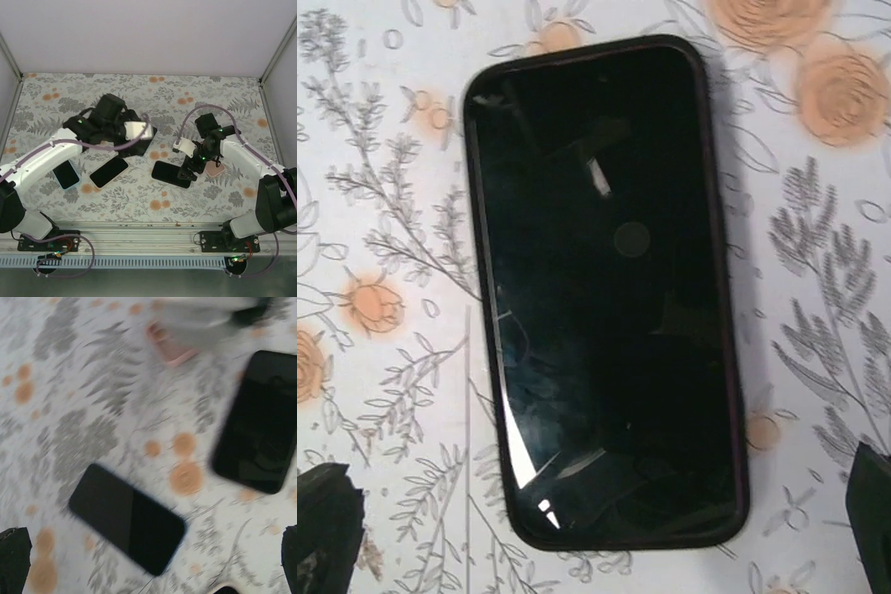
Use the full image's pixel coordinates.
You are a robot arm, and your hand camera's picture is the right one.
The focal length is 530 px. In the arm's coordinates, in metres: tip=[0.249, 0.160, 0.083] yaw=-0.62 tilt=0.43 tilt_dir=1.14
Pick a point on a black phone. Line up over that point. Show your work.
Black phone: at (611, 284)
Spot straight below the gripper: (637, 408)
Offset right in the picture ≈ -0.008 m
Offset up in the picture ≈ 0.039 m
Picture right, in the arm's axes = (cos(yaw), sin(yaw)) = (cos(-0.62), sin(-0.62)) = (0.814, -0.581)
Picture up, in the arm's axes = (-sin(yaw), cos(yaw)) = (0.581, 0.814)
Move = offset right × picture right + offset up × picture up = -0.008 × (0.814, -0.581) + 0.039 × (0.581, 0.814) = (0.016, 0.036) m
Goal = tip + move = (0.249, 0.160) + (0.016, 0.036) = (0.265, 0.196) m
Distance to move = √(0.016² + 0.036²) = 0.039 m
Lined up before moving (within 0.02 m)? 0.039 ≥ 0.02, so no
